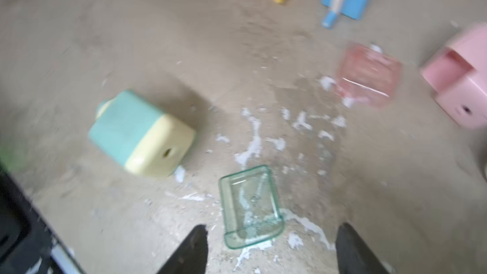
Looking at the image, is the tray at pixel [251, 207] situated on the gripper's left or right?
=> left
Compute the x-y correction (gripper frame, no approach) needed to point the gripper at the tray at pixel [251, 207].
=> 21 mm to the left, 105 mm down
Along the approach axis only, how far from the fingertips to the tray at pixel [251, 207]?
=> 106 mm
